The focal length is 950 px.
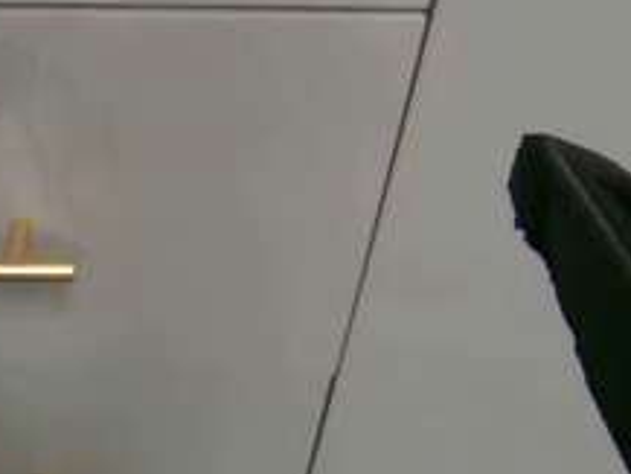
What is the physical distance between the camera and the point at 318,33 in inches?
13.11

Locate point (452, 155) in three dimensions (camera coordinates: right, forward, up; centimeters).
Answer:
(5.1, 39.1, 3.2)

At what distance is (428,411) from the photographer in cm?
54.0

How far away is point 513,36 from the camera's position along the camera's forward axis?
349 mm

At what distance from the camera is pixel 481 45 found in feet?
1.149

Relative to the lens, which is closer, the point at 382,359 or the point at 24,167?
the point at 24,167

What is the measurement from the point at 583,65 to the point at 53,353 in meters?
0.269

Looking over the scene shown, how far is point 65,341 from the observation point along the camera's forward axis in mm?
453

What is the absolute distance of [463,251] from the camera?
0.439m

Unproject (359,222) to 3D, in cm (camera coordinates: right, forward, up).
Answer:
(1.6, 41.3, 0.7)

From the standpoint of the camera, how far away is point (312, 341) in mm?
476

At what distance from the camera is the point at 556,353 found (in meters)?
0.512

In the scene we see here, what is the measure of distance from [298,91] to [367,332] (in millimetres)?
162

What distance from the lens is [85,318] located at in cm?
44.0

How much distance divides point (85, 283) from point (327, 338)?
0.122 meters

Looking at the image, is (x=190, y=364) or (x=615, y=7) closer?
(x=615, y=7)

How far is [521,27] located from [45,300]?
0.232 m

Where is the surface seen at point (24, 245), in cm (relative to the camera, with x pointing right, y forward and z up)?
(-12.3, 39.1, -0.4)

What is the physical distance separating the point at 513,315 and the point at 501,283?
2.8cm

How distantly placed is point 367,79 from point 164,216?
10.2 centimetres
